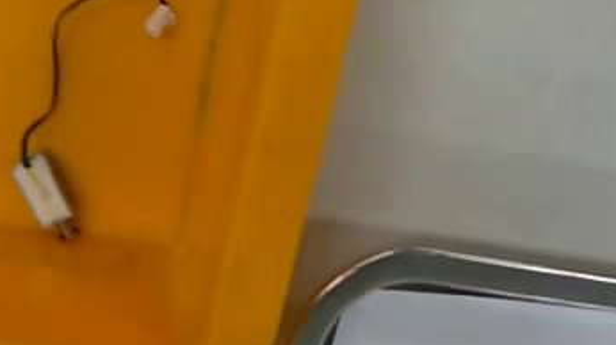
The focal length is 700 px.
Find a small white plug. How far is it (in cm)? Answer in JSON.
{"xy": [41, 189], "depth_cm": 21.0}
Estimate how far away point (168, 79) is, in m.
0.212
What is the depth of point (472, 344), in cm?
26.1
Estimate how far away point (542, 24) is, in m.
0.219
